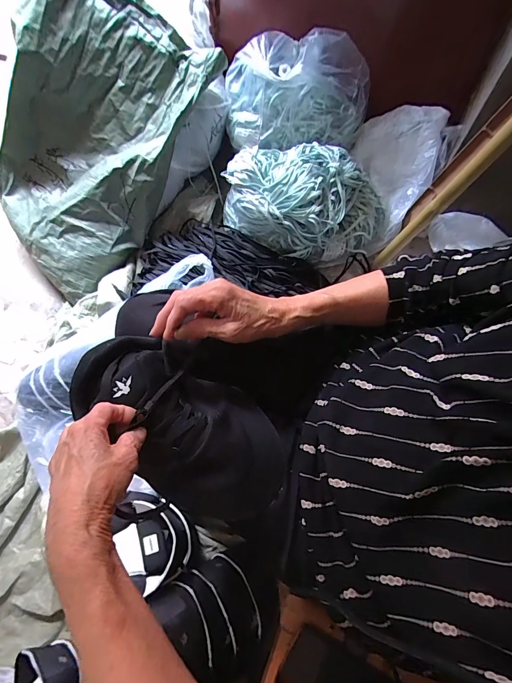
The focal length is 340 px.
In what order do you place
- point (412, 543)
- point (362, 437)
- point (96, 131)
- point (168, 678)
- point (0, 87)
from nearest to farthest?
point (168, 678)
point (412, 543)
point (362, 437)
point (96, 131)
point (0, 87)

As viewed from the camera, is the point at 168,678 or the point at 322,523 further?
the point at 322,523

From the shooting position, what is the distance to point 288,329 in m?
0.377

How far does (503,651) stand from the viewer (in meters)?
0.202

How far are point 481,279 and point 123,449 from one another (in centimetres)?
36.1

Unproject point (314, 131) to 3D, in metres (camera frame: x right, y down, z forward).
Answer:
(0.170, -0.608, 0.991)

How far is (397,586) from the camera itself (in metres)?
0.285

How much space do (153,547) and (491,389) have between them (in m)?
0.687

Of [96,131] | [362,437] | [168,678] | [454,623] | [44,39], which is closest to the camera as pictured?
[168,678]

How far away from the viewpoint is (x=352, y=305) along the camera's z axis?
0.387 meters

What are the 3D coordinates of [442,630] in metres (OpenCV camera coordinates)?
(0.135, 0.209, 0.248)

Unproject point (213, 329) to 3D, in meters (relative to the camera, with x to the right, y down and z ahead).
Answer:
(-0.044, -0.013, 0.354)

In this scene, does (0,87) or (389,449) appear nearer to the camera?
(389,449)

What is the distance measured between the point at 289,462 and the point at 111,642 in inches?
8.53

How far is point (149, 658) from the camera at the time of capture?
0.655 feet

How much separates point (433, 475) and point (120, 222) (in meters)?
0.917

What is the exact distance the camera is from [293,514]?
0.359m

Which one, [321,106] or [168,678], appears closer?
[168,678]

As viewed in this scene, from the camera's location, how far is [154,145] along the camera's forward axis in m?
0.847

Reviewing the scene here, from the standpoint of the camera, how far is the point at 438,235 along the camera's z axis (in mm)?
898

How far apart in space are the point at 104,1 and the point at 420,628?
3.919ft

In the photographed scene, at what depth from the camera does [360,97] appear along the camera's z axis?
0.974 m

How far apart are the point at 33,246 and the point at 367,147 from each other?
977mm
